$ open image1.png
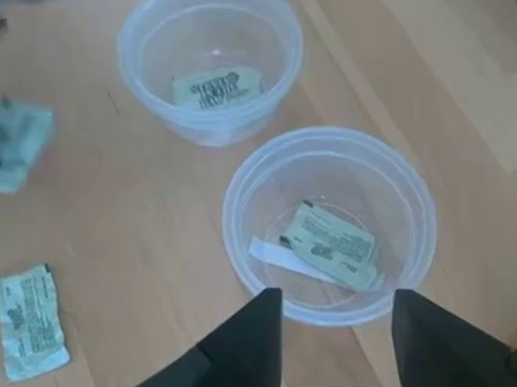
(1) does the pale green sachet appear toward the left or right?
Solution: left
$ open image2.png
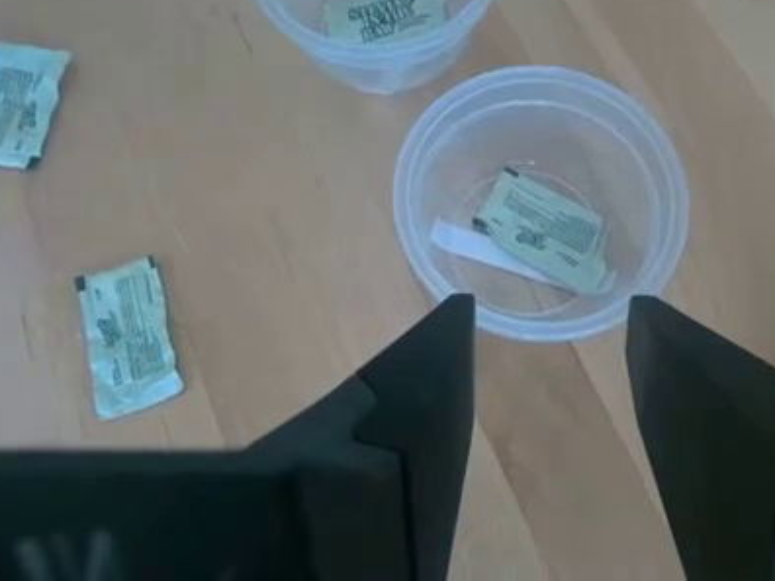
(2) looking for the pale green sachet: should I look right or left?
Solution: left
